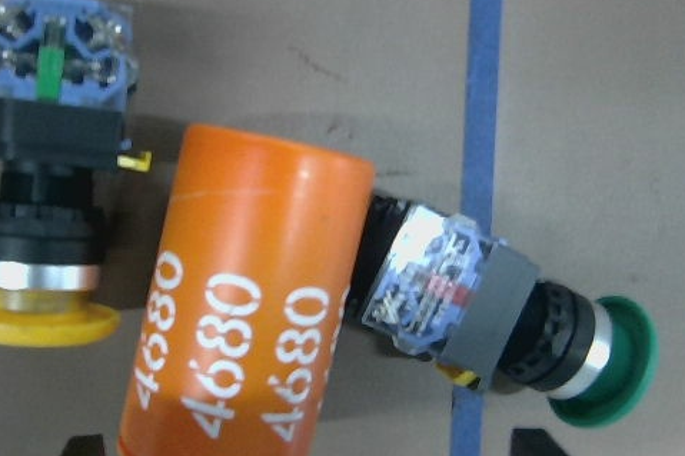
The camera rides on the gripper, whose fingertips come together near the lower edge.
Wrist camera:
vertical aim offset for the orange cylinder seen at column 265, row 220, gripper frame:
0.058 meters up.
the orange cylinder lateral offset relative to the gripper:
0.009 meters to the left.
